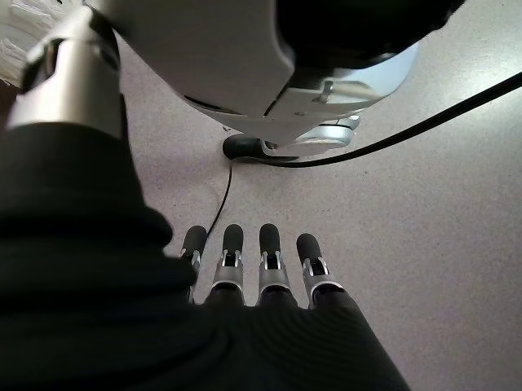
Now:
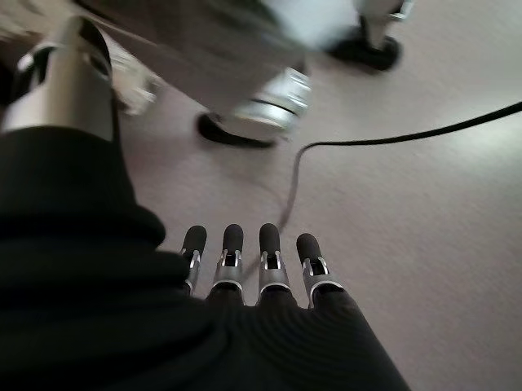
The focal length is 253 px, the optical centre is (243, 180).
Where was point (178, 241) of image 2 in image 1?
hidden
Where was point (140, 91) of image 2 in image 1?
hidden
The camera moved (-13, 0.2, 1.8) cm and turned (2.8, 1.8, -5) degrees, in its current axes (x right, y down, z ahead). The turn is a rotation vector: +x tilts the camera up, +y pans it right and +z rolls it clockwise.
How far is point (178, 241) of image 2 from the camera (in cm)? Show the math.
In image 1: hidden, so can't triangulate
Estimated depth ≈ 59.5 cm
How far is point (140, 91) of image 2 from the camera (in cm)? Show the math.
In image 1: hidden, so can't triangulate
Estimated depth ≈ 57.4 cm
